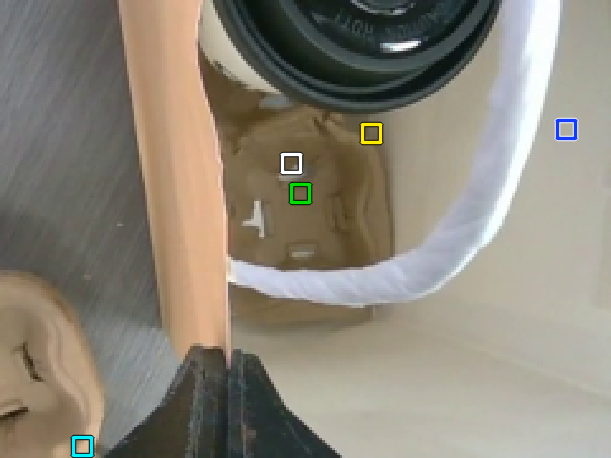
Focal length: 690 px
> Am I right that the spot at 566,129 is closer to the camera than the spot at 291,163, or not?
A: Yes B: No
A
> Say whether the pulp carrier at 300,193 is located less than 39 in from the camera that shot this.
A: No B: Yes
B
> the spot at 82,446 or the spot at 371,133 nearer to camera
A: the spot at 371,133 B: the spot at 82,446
B
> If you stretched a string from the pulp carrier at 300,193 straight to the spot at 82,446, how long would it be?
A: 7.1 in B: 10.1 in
A
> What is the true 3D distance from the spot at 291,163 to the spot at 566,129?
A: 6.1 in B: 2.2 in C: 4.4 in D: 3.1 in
A
